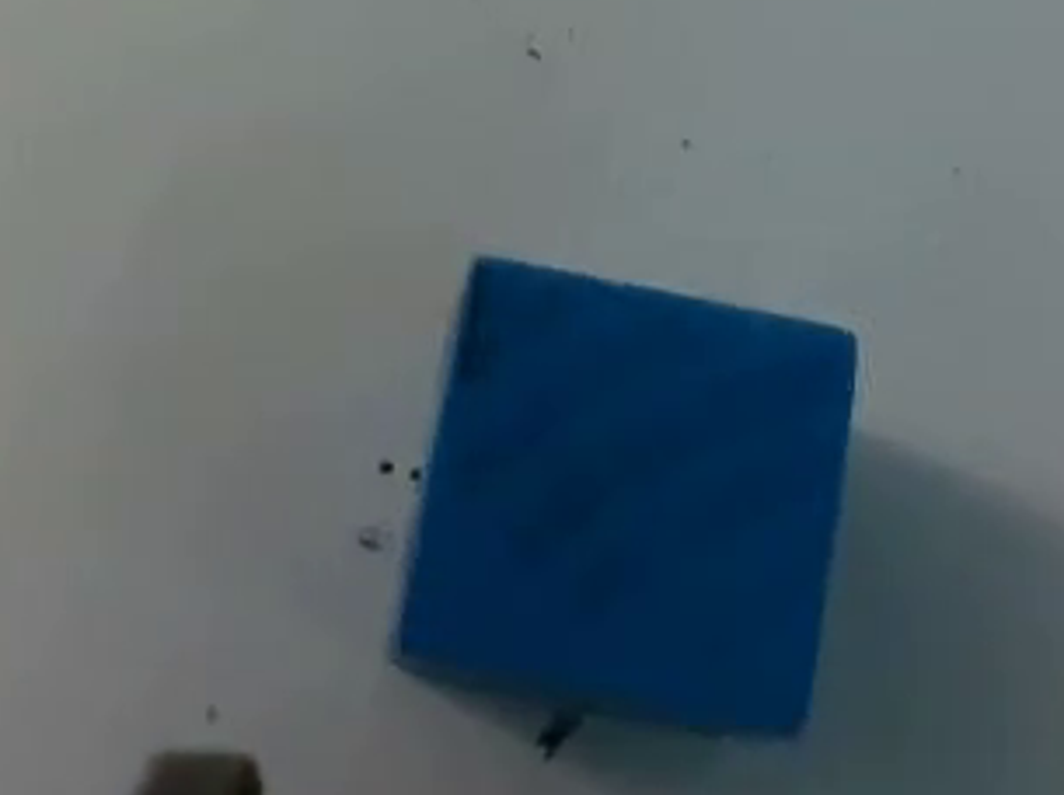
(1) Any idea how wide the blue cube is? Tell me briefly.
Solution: It measures about 4.9 centimetres.
